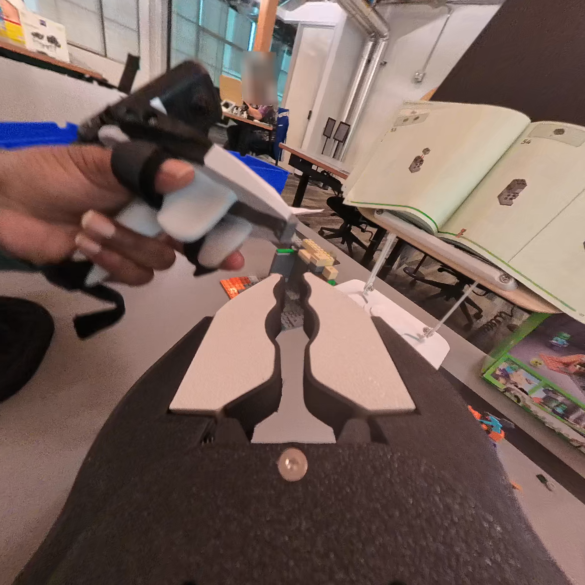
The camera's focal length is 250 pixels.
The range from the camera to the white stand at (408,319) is 47.8 cm.
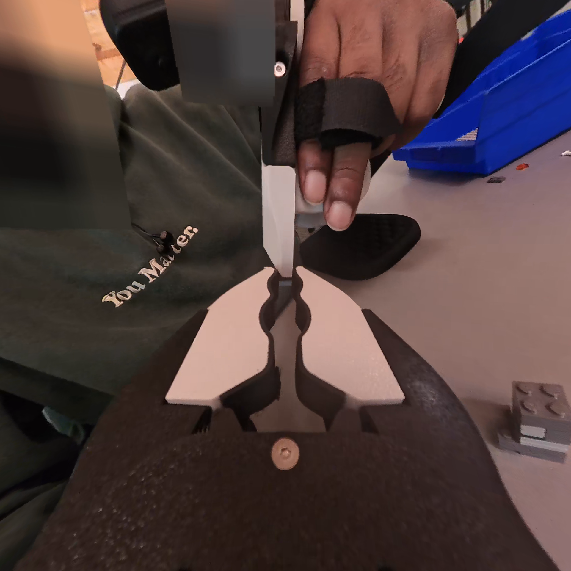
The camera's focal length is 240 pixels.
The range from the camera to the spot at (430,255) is 26.9 cm.
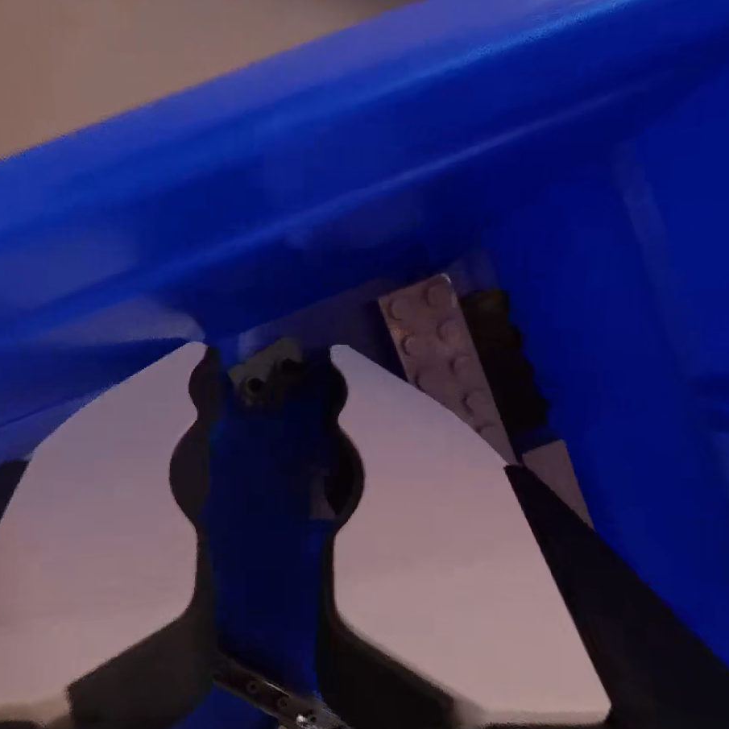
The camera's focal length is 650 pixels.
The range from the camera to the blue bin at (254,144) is 4.8 cm.
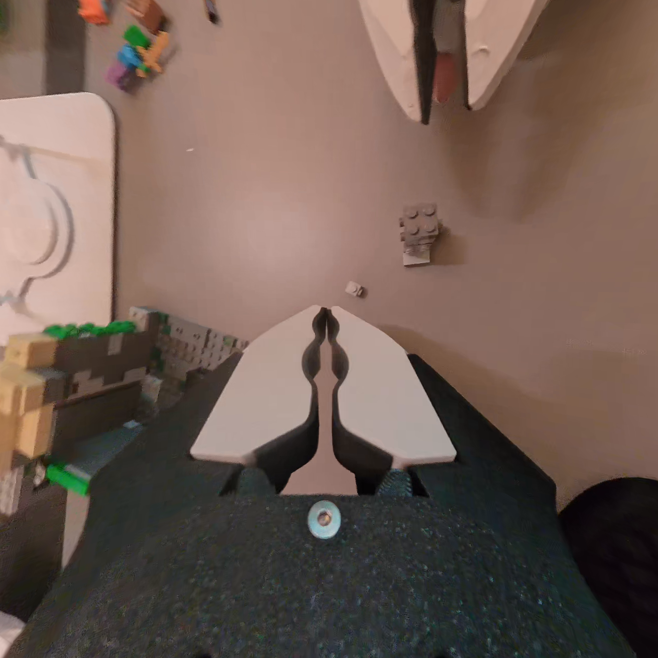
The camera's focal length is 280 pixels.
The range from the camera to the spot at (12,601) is 30.4 cm.
